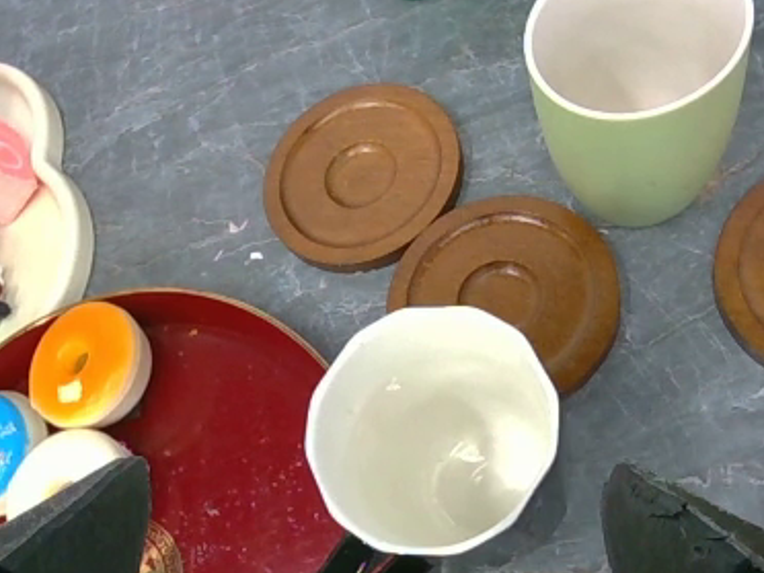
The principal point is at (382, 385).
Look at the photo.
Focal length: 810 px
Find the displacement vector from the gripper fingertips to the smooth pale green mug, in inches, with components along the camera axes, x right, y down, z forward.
(4.4, -6.6, 7.4)
